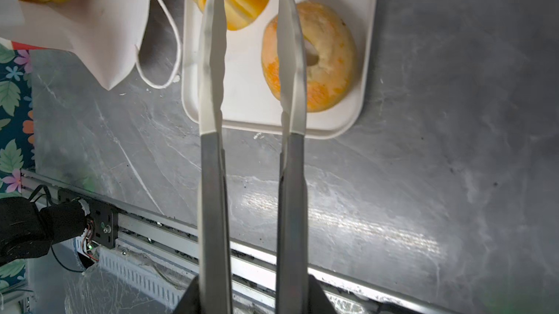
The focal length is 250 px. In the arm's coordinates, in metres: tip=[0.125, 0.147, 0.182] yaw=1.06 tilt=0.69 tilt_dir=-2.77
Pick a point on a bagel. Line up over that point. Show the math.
Bagel: at (331, 58)
Going straight down, the gripper lands at: (250, 287)
Gap right in the picture ≈ -0.006 m, ignoring height (the point only appears right of the landing spot because of the viewpoint)
Gap up in the picture ≈ 0.113 m
Picture right, in the arm's axes = (cos(yaw), sin(yaw)) = (cos(1.06), sin(1.06)) = (0.489, 0.872)
Picture up, in the arm's axes = (-sin(yaw), cos(yaw)) = (-0.872, 0.489)
Move = gap right * picture right + gap up * picture up = -0.006 * (0.489, 0.872) + 0.113 * (-0.872, 0.489) = (-0.101, 0.050) m
Target = tip + move = (0.125, 0.147) + (-0.101, 0.050) = (0.024, 0.197) m
Distance to move = sqrt((-0.101)^2 + 0.050^2) = 0.113 m
Lined up before moving (within 0.02 m)? 0.113 >= 0.02, so no
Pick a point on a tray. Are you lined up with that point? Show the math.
Tray: at (242, 112)
Going straight down, the gripper lands at: (250, 287)
Gap right in the picture ≈ -0.116 m
Gap up in the picture ≈ 0.077 m
Picture right, in the arm's axes = (cos(yaw), sin(yaw)) = (cos(1.06), sin(1.06)) = (0.489, 0.872)
Picture up, in the arm's axes = (-sin(yaw), cos(yaw)) = (-0.872, 0.489)
Move = gap right * picture right + gap up * picture up = -0.116 * (0.489, 0.872) + 0.077 * (-0.872, 0.489) = (-0.124, -0.063) m
Target = tip + move = (0.125, 0.147) + (-0.124, -0.063) = (0.001, 0.084) m
Distance to move = sqrt((-0.124)^2 + (-0.063)^2) = 0.139 m
Lined up (within 0.02 m)? 0.139 >= 0.02, so no
